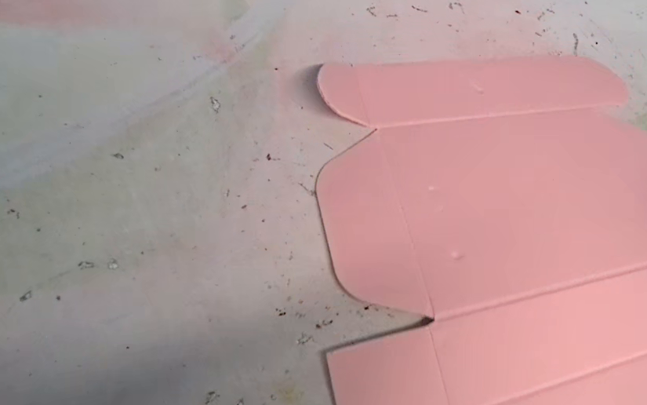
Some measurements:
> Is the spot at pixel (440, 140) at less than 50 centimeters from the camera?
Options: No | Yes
Yes
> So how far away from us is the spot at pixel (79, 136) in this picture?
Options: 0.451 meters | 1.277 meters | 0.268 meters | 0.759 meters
0.268 meters
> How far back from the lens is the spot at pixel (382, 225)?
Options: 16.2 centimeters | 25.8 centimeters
25.8 centimeters
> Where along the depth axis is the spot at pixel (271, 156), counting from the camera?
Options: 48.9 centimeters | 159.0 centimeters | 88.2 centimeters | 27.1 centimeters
27.1 centimeters
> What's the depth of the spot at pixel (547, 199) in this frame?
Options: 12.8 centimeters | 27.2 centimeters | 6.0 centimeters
27.2 centimeters
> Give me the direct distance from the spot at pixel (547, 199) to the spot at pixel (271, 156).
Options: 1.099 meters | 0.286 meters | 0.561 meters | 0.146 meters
0.146 meters
